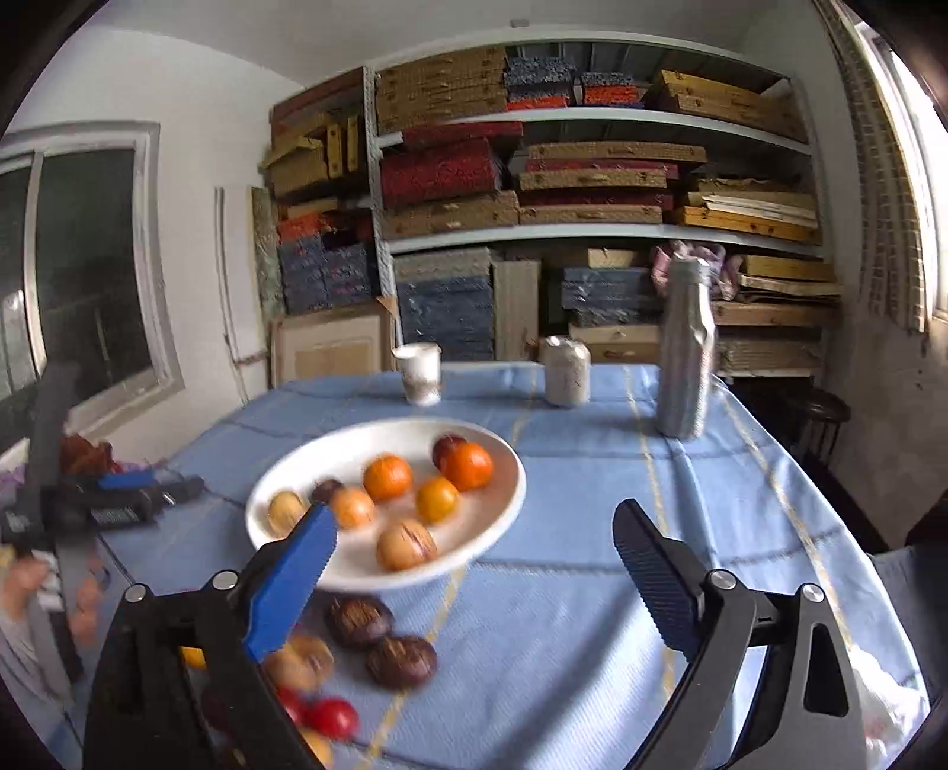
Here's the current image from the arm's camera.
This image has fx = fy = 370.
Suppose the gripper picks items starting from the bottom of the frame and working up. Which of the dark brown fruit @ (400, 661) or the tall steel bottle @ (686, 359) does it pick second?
The tall steel bottle.

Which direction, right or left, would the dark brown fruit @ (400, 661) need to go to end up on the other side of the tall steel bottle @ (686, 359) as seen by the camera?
Right.

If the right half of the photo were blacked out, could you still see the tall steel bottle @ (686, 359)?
No.

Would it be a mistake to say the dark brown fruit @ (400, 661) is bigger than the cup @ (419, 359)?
Yes.

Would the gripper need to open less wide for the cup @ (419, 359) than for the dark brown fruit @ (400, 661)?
No.

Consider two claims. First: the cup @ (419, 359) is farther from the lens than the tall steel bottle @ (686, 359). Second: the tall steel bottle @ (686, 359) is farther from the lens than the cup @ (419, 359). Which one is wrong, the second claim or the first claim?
The second claim.

